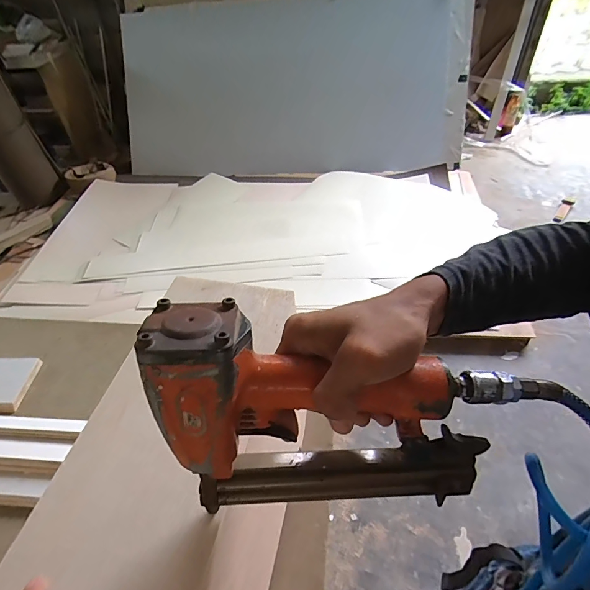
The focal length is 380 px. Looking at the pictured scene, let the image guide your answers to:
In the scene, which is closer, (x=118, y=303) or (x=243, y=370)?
(x=243, y=370)

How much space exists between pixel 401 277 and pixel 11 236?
7.771ft

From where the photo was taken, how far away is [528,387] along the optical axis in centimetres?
26.5

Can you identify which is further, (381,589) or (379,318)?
(381,589)

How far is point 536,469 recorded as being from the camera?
264mm

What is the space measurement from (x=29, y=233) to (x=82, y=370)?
2005mm

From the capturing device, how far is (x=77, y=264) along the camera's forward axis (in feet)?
6.762

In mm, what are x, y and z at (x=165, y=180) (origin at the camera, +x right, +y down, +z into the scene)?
(-870, -770, 2540)

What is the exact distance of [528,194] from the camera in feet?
7.376

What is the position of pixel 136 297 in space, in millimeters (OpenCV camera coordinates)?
(-757, 13, 1812)

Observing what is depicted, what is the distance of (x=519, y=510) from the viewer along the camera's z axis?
1235 millimetres

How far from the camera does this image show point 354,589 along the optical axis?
1.121 metres

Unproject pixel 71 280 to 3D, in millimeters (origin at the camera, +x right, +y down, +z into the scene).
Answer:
(-1178, -77, 1989)

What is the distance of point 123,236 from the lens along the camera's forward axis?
7.132ft

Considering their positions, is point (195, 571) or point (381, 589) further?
point (381, 589)

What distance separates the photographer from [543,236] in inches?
12.89

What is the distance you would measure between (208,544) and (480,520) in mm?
1245

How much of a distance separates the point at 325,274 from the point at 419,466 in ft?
5.468

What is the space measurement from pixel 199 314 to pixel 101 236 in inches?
93.31

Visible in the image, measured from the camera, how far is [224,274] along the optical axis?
1.991 m

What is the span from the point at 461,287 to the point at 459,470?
143 millimetres

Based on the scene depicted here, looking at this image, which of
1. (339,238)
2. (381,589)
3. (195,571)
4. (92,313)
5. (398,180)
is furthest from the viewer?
(398,180)

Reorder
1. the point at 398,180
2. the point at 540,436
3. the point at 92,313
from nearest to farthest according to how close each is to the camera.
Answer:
the point at 540,436
the point at 92,313
the point at 398,180
